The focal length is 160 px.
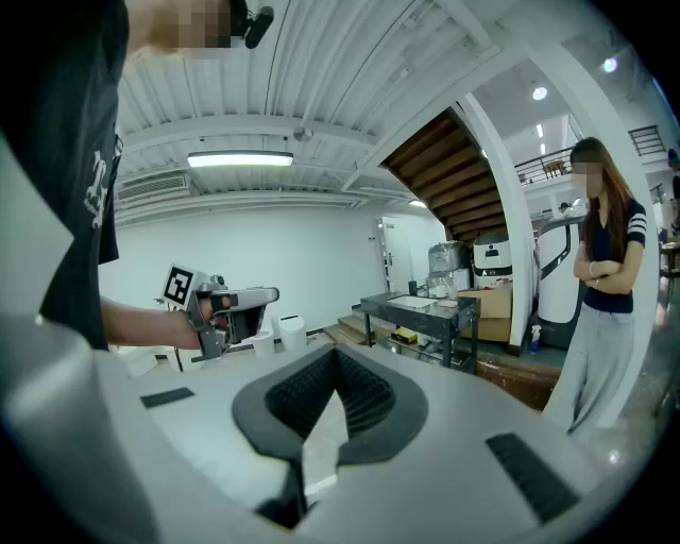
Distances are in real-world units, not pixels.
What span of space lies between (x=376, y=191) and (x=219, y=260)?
10.643 feet

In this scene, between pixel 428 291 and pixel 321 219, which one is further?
pixel 321 219

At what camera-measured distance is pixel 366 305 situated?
5.433 ft

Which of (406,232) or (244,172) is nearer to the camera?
(244,172)

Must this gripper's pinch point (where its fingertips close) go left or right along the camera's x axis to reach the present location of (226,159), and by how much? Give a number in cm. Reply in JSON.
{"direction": "left", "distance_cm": 121.5}

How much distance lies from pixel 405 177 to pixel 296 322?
2965 millimetres

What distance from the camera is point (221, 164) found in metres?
1.39

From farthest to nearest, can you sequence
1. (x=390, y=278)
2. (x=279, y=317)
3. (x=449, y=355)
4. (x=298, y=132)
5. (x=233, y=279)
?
(x=390, y=278) > (x=279, y=317) > (x=233, y=279) > (x=298, y=132) > (x=449, y=355)

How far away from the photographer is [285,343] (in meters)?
2.28

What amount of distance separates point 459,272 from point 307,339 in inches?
103.17

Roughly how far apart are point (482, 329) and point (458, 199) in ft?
6.83

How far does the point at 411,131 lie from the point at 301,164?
4.833 feet

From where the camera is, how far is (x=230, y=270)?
248.2 centimetres

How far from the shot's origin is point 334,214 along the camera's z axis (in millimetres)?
3374

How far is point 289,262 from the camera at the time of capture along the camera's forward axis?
2927mm

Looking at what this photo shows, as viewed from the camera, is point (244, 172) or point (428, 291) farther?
point (244, 172)

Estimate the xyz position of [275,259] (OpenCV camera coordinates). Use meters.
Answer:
(-1.144, -0.153, 2.825)

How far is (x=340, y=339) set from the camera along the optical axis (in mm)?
2453

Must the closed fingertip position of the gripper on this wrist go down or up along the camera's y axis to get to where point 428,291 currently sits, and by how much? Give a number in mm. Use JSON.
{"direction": "down", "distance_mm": 175}

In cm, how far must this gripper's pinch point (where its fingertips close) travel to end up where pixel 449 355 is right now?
115.8

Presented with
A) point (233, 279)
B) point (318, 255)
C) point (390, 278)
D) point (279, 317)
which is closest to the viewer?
point (233, 279)

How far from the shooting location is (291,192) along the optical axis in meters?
2.53

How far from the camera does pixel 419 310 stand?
3.436 feet

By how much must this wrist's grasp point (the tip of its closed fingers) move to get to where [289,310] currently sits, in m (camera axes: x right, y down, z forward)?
(-0.897, 0.742, 2.755)

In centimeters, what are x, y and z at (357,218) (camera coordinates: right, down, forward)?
(45.1, -116.2, 362.6)

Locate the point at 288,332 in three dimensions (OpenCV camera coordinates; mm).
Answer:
(-724, 934, 2194)

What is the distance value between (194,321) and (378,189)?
330.3cm
